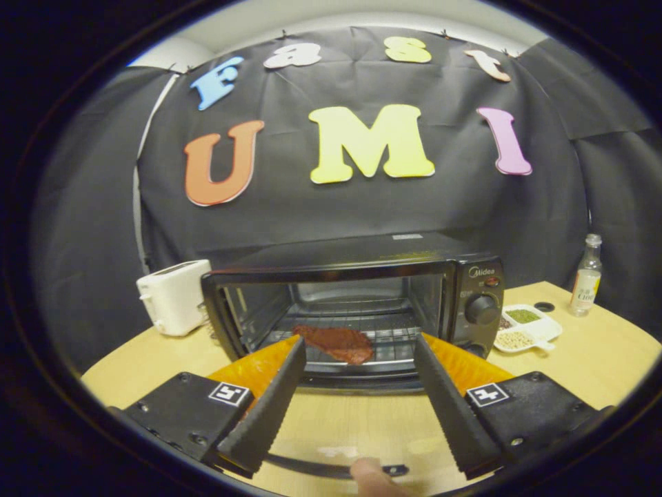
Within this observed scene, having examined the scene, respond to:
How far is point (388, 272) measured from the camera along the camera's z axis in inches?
7.88

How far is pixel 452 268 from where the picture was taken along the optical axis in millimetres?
187

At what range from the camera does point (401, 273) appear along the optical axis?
0.198 metres

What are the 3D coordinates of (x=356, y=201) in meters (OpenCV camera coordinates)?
(0.067, -0.144, 0.586)

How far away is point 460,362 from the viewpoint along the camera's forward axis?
0.089 metres

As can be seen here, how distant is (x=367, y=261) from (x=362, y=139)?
1.720 feet

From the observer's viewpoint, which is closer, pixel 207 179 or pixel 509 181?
pixel 509 181

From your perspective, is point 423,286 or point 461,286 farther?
point 423,286

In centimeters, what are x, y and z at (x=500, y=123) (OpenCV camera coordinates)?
(55.2, -51.0, 46.4)

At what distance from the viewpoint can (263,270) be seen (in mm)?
230

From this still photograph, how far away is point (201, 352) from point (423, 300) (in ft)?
1.462

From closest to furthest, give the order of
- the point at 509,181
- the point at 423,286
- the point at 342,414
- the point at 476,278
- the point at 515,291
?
the point at 476,278, the point at 342,414, the point at 423,286, the point at 515,291, the point at 509,181

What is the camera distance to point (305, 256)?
0.955 ft

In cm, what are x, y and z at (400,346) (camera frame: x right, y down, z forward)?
(9.3, 15.7, 27.1)

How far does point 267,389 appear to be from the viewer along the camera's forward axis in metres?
0.079

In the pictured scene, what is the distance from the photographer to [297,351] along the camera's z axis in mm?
126

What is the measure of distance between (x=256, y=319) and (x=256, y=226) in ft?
1.272

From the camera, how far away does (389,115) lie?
552 millimetres

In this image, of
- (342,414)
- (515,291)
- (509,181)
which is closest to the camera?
(342,414)

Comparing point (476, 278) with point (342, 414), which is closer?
point (476, 278)

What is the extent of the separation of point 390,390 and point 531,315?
352 mm

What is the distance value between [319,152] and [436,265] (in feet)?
1.760

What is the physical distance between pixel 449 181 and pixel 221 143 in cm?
75.4
